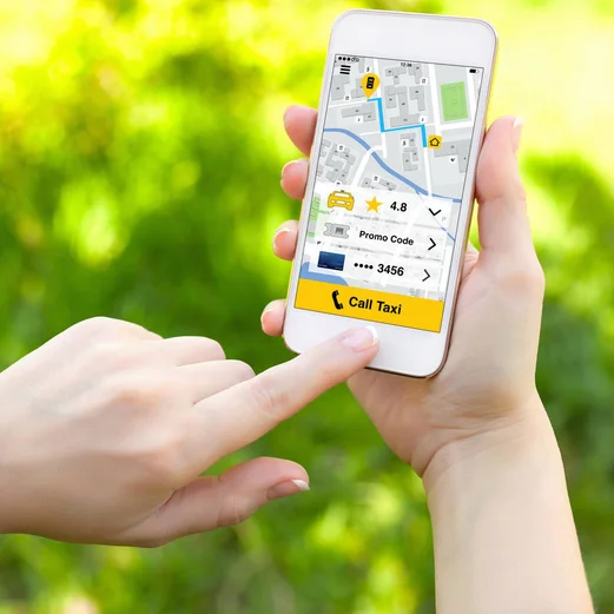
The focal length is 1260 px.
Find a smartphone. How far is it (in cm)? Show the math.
Location: (390, 184)
Opposite edges: (372, 368), (418, 14)
Size in pixels = sqrt((418 - 372)**2 + (368 - 14)**2) = 357 px
Real size ~ 13.2 cm
Depth = focal length * real size / size in pixels = 1260 * 13.2 / 357 = 46.6 cm
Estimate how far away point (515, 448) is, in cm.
45.1
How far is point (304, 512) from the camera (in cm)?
58.4
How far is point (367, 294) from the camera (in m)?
0.46
